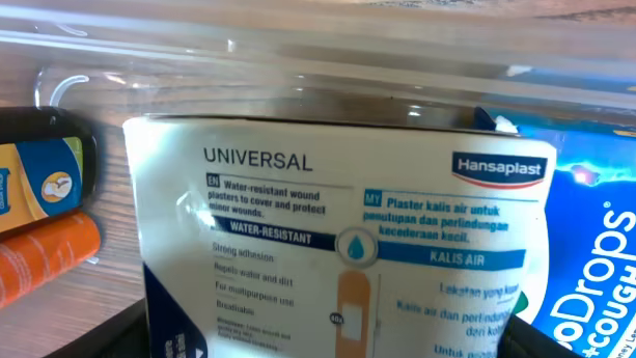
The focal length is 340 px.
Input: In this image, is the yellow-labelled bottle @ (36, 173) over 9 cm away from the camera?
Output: Yes.
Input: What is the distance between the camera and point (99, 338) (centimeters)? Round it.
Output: Approximately 6 cm.
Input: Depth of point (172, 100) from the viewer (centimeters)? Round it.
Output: Approximately 16 cm.
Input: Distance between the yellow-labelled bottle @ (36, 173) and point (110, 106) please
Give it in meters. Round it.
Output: Approximately 0.04 m.
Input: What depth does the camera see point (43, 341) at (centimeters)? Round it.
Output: Approximately 21 cm.
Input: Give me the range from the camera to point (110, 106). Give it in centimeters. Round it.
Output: Approximately 16 cm.
